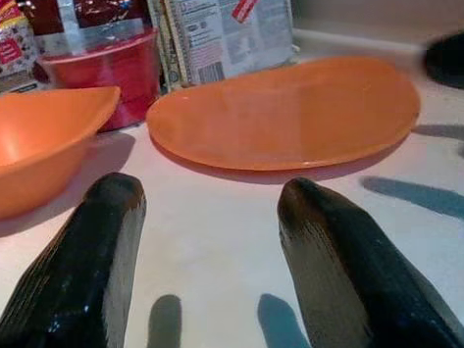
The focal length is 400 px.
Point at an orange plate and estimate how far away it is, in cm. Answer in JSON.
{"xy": [296, 98], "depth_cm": 38.6}
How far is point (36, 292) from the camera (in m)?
0.062
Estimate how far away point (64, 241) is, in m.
0.071
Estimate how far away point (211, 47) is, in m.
0.442
